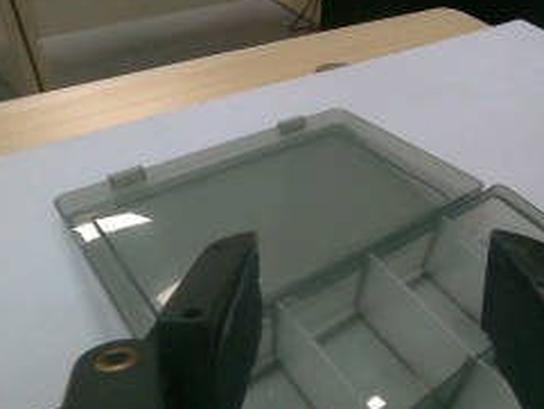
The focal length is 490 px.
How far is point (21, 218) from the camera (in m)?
0.264
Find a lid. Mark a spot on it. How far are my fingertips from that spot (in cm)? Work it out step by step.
Where the fingertips would meet: at (367, 272), depth ≈ 11.4 cm
Lid: at (323, 184), depth ≈ 31.2 cm
Ahead = object depth - fingertip depth = 31.2 - 11.4 = 19.8 cm
Right of the fingertips ≈ -1.1 cm
Down from the fingertips ≈ -4.3 cm
Straight-line distance = √(ahead² + right² + down²) = √(19.8² + (-1.1)² + (-4.3)²) = 20.3 cm
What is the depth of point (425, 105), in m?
0.400
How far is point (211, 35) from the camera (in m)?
1.873
